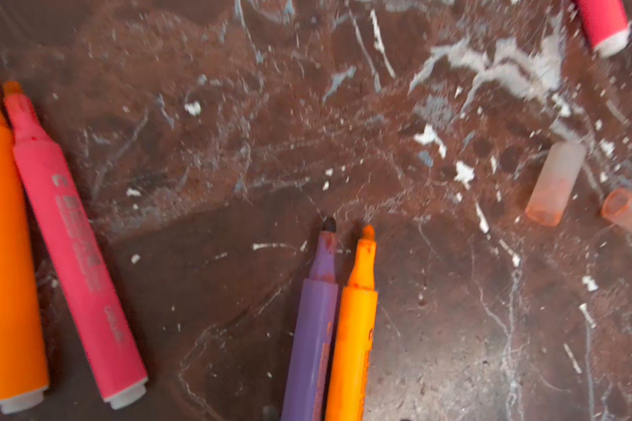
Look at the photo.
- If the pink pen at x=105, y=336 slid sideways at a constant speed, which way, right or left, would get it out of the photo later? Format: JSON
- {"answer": "right"}
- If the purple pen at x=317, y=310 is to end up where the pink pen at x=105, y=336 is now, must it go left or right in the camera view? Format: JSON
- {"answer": "left"}
